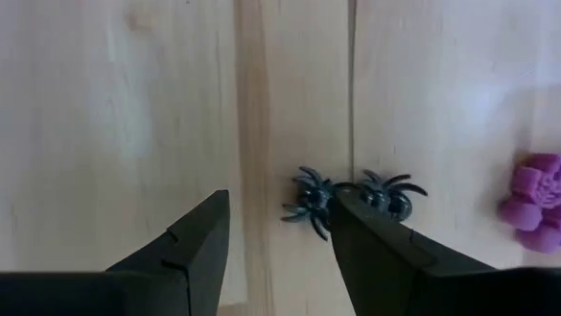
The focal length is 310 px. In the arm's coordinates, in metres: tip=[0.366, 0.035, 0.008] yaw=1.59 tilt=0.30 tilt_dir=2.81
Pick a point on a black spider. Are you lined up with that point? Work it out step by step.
Black spider: pixel (309, 201)
Where the gripper would land: (280, 201)
Error right in the image ≈ 0.011 m
Error up in the image ≈ 0.000 m
Image right, in the arm's axes = (cos(yaw), sin(yaw)) = (cos(1.59), sin(1.59)) = (-0.019, 1.000)
Image up, in the arm's axes = (-sin(yaw), cos(yaw)) = (-1.000, -0.019)
Move = error right × image right + error up × image up = 0.011 × (-0.019, 1.000) + 0.000 × (-1.000, -0.019) = (0.000, 0.011) m
New position = tip + move = (0.366, 0.035) + (0.000, 0.011) = (0.366, 0.046) m
Length of the move = √(0.000² + 0.011²) = 0.011 m
Lined up (within 0.02 m)? 0.011 < 0.02, so yes
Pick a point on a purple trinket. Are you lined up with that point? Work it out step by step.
Purple trinket: pixel (532, 205)
Where the gripper would land: (280, 201)
Error right in the image ≈ 0.107 m
Error up in the image ≈ -0.003 m
Image right, in the arm's axes = (cos(yaw), sin(yaw)) = (cos(1.59), sin(1.59)) = (-0.019, 1.000)
Image up, in the arm's axes = (-sin(yaw), cos(yaw)) = (-1.000, -0.019)
Move = error right × image right + error up × image up = 0.107 × (-0.019, 1.000) + (-0.003) × (-1.000, -0.019) = (0.001, 0.107) m
New position = tip + move = (0.366, 0.035) + (0.001, 0.107) = (0.367, 0.142) m
Length of the move = √(0.001² + 0.107²) = 0.107 m
Lined up (within 0.02 m)? 0.107 ≥ 0.02, so no
